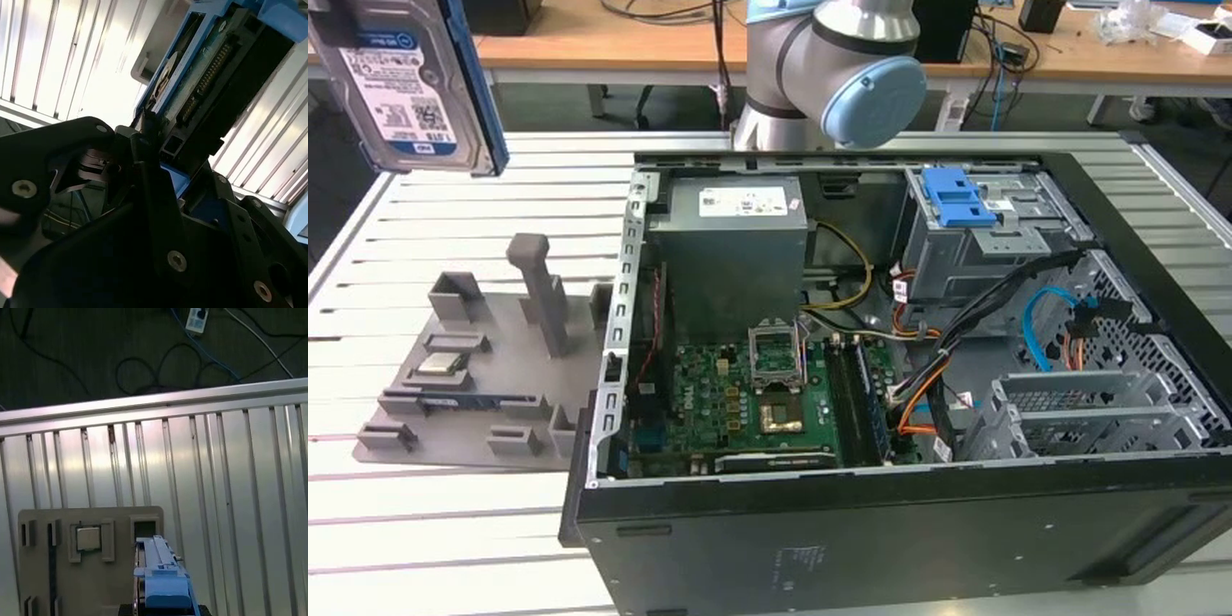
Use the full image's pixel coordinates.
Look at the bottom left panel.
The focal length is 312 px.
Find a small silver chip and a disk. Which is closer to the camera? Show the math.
Small silver chip: pixel (88, 537), depth: about 43.3 cm
Disk: pixel (163, 597), depth: about 12.0 cm
Compare the depths: 12.0 < 43.3
Answer: disk
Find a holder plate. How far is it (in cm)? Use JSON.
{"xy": [88, 573], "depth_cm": 44.4}
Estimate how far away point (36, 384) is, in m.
1.270
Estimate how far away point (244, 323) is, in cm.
129.6
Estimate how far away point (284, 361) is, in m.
1.306
